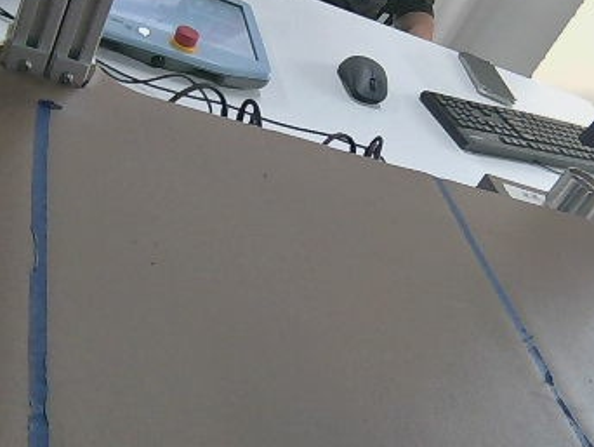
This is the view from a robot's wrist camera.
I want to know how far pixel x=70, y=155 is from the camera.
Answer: 58.3 cm
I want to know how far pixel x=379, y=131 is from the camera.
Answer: 111.8 cm
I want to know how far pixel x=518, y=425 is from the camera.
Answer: 57.8 cm
